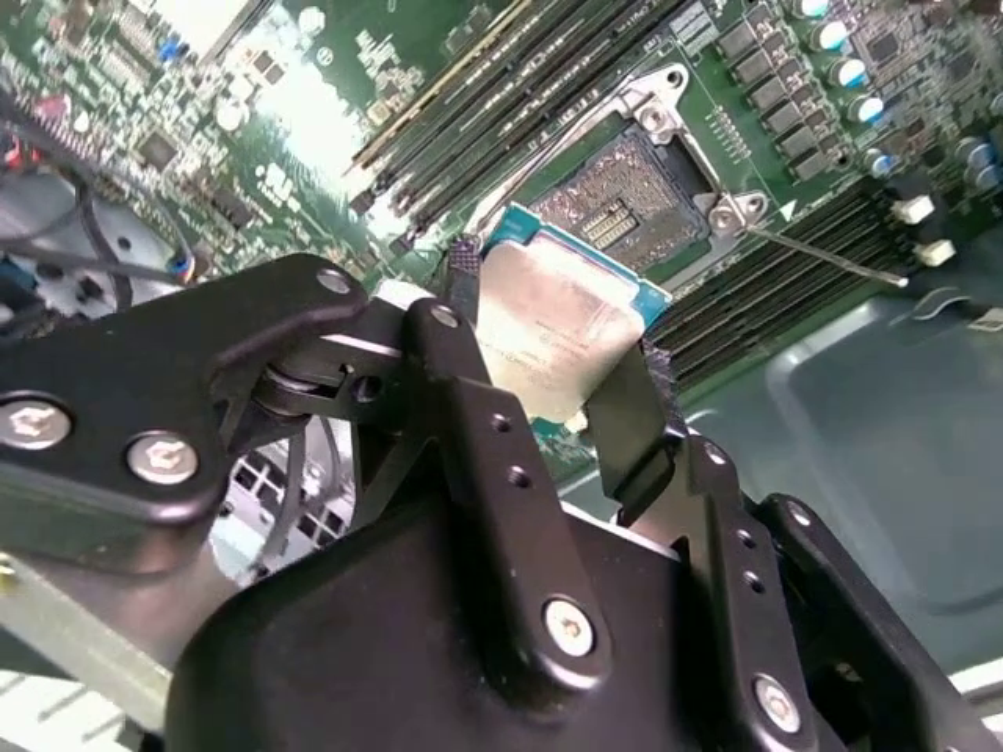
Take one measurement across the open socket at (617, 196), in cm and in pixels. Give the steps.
True size ≈ 5.2 cm
Opposite edges: (581, 164), (681, 253)
Size in pixels = √((681 − 581)² + (253 − 164)²) = 134 px
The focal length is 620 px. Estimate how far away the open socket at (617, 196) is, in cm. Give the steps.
Depth = focal length × true size ÷ size in pixels = 620 × 5.2 ÷ 134 = 24.1 cm
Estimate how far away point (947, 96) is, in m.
0.209
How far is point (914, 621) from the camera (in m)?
0.158
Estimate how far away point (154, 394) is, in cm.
6.7
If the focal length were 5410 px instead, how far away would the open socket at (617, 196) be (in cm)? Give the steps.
Depth = focal length × true size ÷ size in pixels = 5410 × 5.2 ÷ 134 = 209.9 cm
